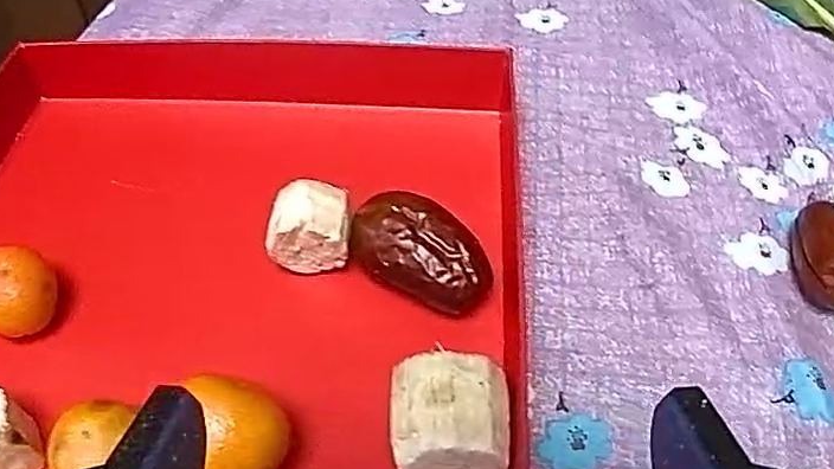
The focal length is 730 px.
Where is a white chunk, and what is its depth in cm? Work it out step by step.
Position in the image: (448, 399)
Edge pixels: (390, 422), (508, 422)
Apparent span = 508 - 390 = 118 px
Physical span ~ 3.2 cm
Depth = focal length * physical span / apparent span = 730 * 3.2 / 118 = 19.8 cm
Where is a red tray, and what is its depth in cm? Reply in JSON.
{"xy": [139, 165], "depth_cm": 29.9}
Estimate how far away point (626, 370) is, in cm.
23.4
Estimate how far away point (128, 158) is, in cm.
30.1
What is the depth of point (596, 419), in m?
0.221
